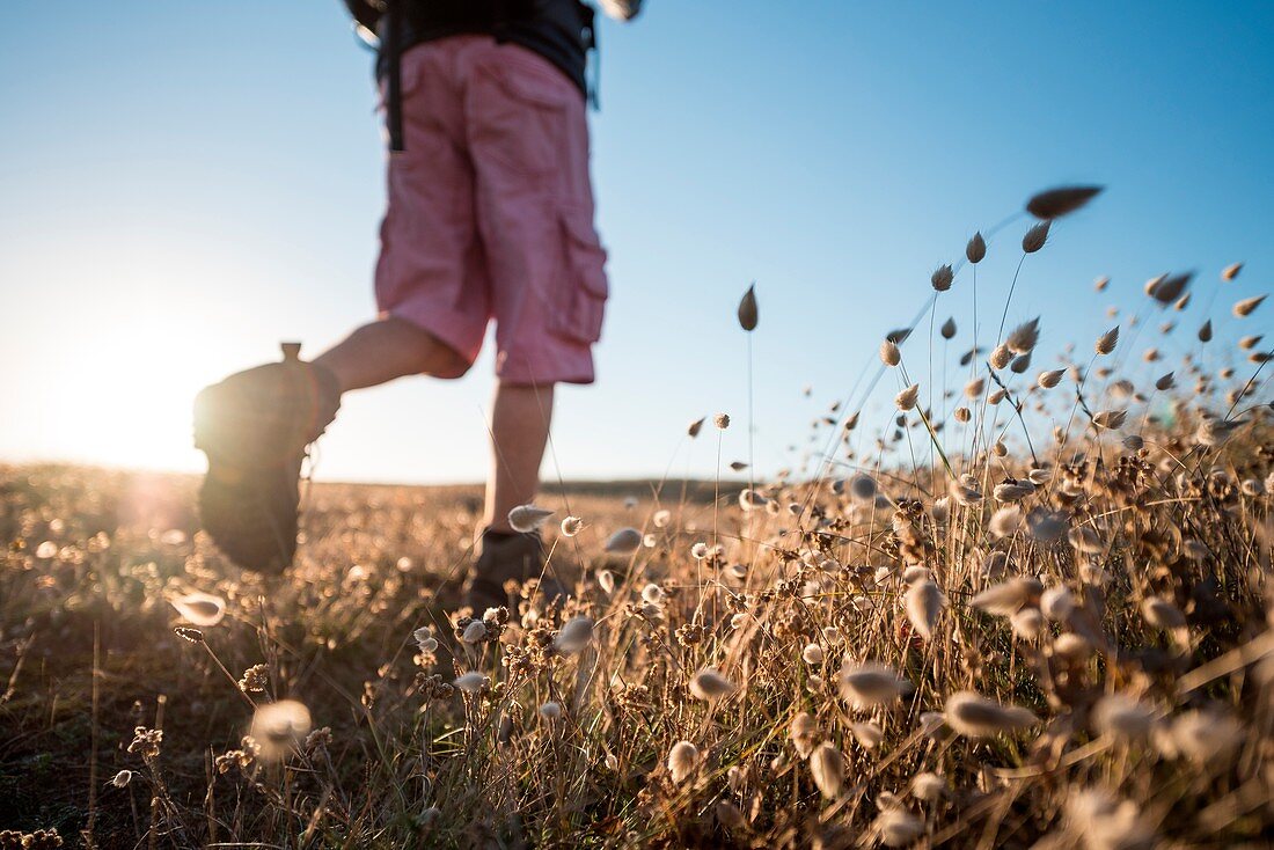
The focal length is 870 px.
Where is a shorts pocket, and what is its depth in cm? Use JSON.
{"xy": [580, 280], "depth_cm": 129.5}
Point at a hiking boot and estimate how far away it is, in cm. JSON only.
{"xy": [258, 456], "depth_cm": 113.6}
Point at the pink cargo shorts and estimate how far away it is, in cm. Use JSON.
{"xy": [493, 212], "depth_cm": 129.6}
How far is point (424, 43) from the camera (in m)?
1.336
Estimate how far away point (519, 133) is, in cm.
128.8
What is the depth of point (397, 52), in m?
1.330
